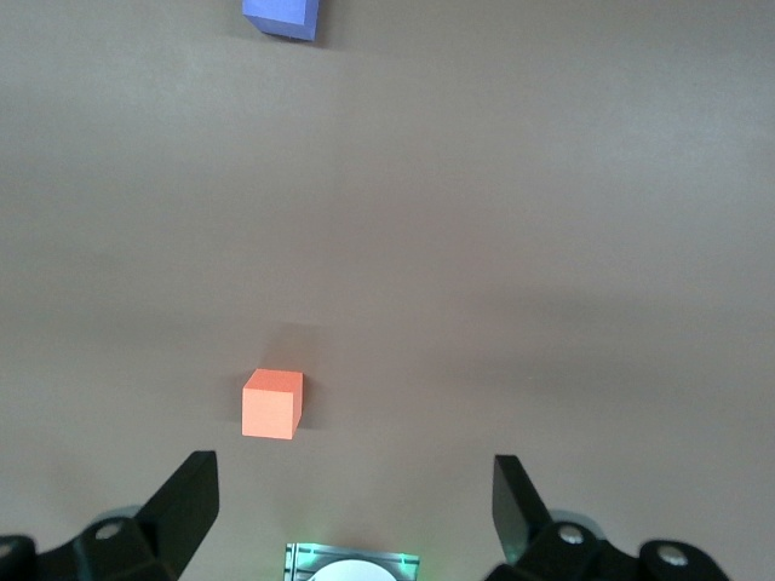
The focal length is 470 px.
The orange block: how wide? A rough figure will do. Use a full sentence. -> To fit around the orange block, the fingers should spread 3in.
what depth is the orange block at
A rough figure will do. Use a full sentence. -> Along the camera's viewing axis, the orange block is 22in out.
